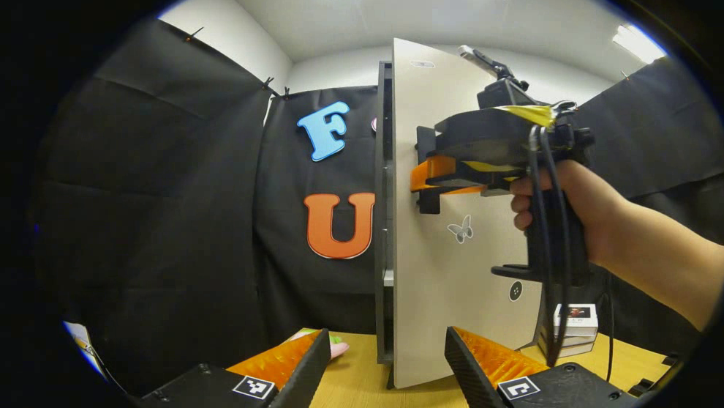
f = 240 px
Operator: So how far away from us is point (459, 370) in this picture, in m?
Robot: 0.093 metres.
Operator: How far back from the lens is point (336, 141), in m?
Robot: 1.023 metres.
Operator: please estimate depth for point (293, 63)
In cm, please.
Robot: 174.2 centimetres.
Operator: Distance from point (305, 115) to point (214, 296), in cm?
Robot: 99.0 centimetres.
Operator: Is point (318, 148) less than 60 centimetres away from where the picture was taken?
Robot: No.
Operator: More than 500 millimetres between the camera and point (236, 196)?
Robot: Yes.
